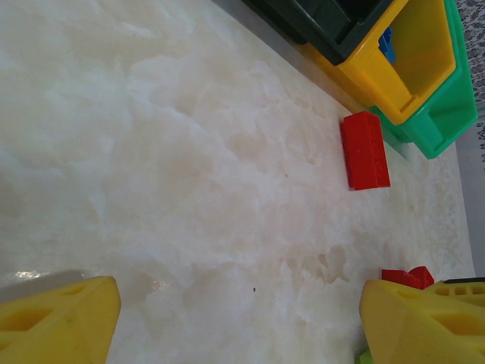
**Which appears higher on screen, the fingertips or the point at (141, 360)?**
In the shot, the fingertips appear higher than the point at (141, 360).

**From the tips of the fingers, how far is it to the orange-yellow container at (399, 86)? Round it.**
It measures 24 cm.

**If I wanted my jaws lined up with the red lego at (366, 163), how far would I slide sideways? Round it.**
It's 10 cm to the right.

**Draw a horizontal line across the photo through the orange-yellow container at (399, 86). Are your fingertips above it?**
No.

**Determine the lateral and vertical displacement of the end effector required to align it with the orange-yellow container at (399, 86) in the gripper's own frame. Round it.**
Go 14 cm to the right and 4 cm up.

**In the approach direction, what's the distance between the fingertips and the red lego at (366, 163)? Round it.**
The red lego at (366, 163) is 16 cm ahead.

